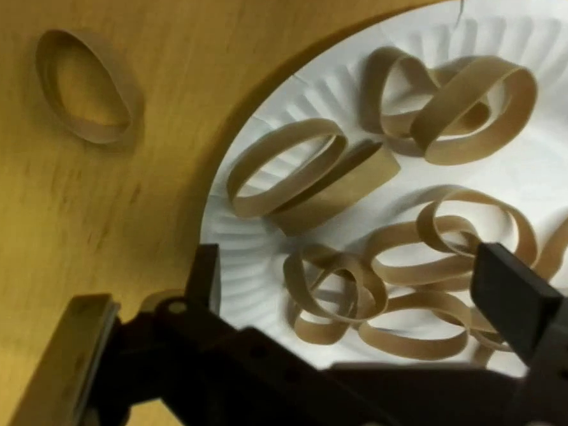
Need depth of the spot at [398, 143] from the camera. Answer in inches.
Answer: 7.7 in
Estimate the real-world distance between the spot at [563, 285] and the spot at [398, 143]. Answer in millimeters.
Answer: 110 mm
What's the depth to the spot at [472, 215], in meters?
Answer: 0.214 m
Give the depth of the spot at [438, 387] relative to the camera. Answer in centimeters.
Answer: 9.2 cm
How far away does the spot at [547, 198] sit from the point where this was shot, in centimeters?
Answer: 20.6 cm
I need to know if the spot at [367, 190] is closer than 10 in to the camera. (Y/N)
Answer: Y
